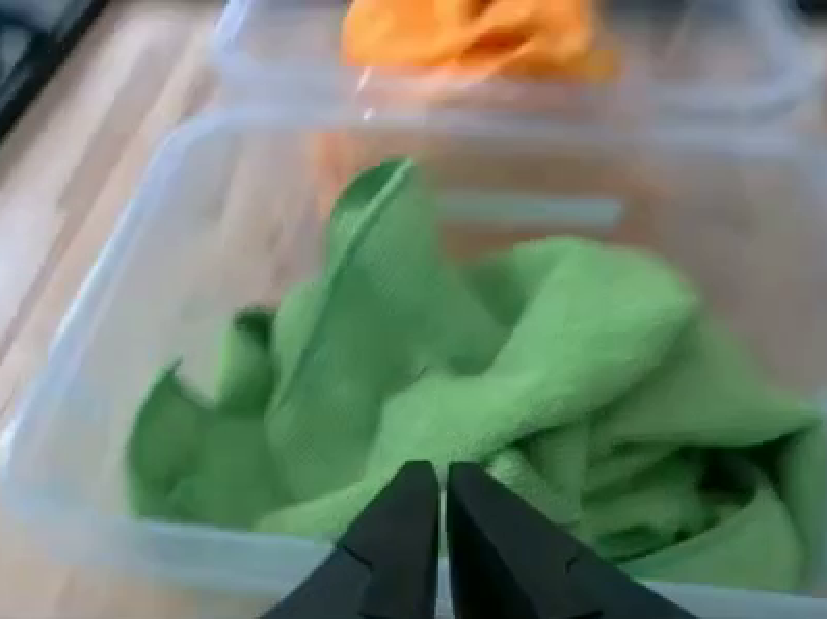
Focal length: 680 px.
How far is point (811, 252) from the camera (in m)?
0.23
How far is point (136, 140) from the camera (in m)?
0.49
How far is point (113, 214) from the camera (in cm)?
44.6
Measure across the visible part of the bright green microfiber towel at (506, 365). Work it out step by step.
Physical size ≈ 20.0 cm
Edge pixels: (230, 333), (801, 401)
Size in the image = √((801 - 230)² + (401 - 333)²) = 575 px
